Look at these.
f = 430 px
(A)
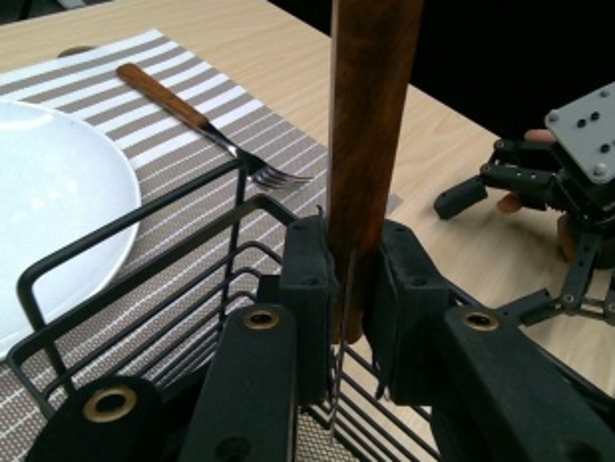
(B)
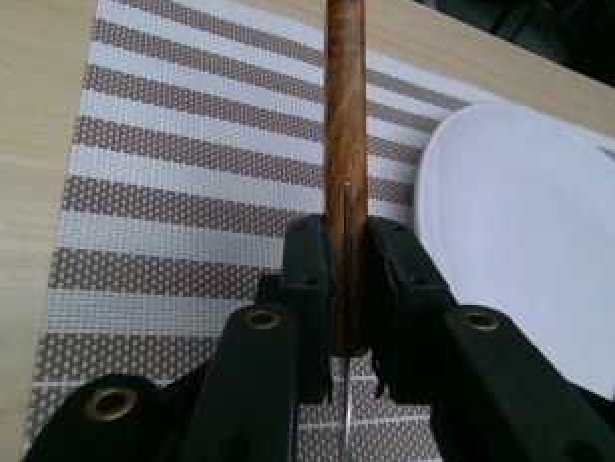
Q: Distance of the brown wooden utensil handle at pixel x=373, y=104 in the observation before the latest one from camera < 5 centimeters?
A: no
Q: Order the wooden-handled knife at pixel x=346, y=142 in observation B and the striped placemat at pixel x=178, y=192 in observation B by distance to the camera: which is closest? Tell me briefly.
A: It looks like the wooden-handled knife is nearer.
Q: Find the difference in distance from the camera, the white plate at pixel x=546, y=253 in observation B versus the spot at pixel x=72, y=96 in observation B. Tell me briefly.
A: Roughly 6.4 centimeters.
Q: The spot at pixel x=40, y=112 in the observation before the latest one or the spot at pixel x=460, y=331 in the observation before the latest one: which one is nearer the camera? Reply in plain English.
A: The spot at pixel x=460, y=331 in the observation before the latest one, by the look of it.
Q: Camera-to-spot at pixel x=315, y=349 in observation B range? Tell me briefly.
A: 7.7 centimeters, roughly.
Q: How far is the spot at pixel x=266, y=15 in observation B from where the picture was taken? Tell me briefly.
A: It's 19.8 centimeters away.
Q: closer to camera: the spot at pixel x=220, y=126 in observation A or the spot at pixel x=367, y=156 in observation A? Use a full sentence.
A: Pretty sure it's the spot at pixel x=367, y=156 in observation A.
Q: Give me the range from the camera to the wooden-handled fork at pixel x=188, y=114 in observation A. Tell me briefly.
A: Roughly 34.3 centimeters from the viewpoint.
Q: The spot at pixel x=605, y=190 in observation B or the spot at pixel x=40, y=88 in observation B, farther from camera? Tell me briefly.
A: Looks like the spot at pixel x=605, y=190 in observation B.
